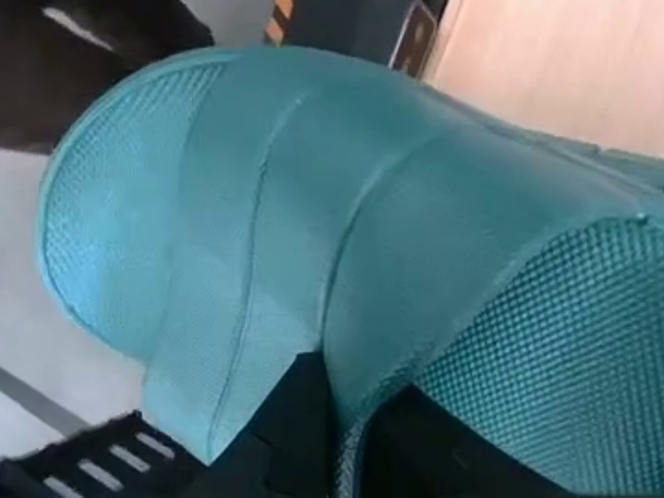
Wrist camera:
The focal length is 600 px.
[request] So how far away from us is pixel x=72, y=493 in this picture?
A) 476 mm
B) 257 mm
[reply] A
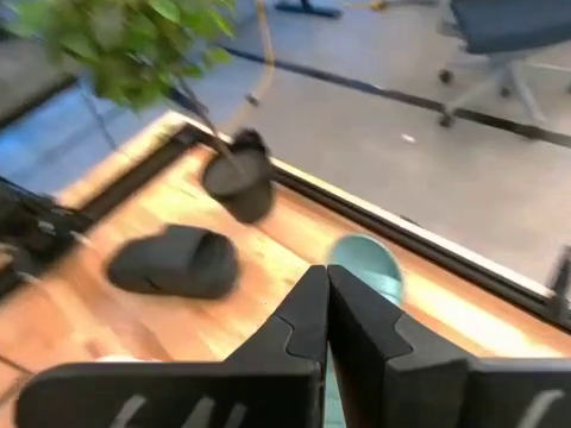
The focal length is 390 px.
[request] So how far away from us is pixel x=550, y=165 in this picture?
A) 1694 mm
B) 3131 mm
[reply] A
